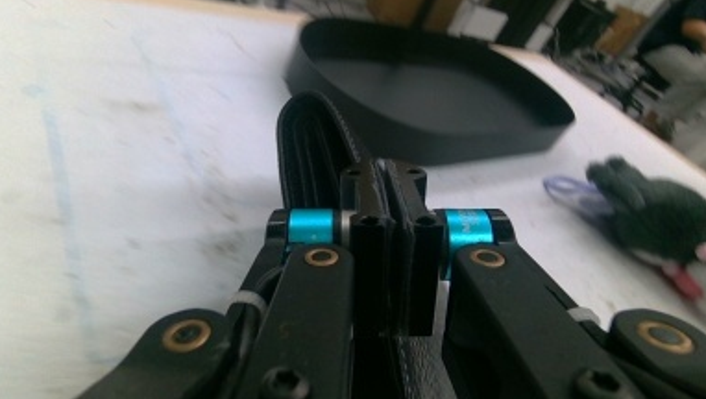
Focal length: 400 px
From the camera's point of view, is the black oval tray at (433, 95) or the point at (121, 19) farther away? black oval tray at (433, 95)
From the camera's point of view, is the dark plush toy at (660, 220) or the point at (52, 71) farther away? dark plush toy at (660, 220)
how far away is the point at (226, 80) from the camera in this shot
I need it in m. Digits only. 0.257
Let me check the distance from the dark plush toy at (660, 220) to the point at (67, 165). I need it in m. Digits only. 0.344
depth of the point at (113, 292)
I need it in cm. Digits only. 13.9
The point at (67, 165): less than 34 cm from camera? yep
